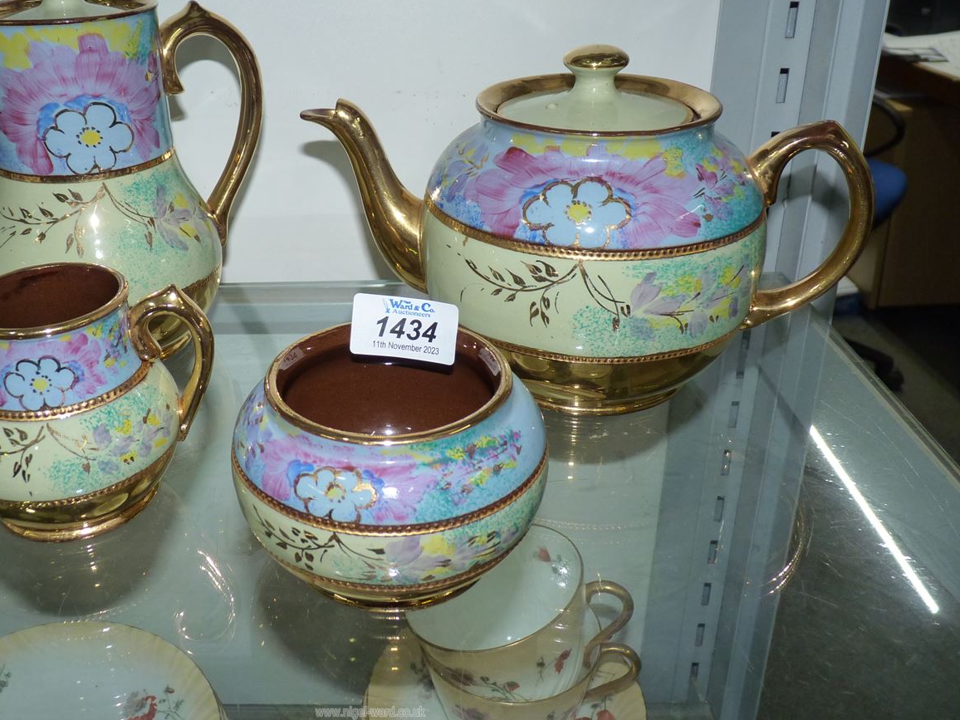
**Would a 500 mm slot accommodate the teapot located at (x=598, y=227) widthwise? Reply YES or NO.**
YES.

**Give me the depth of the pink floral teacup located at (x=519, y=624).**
660 mm.

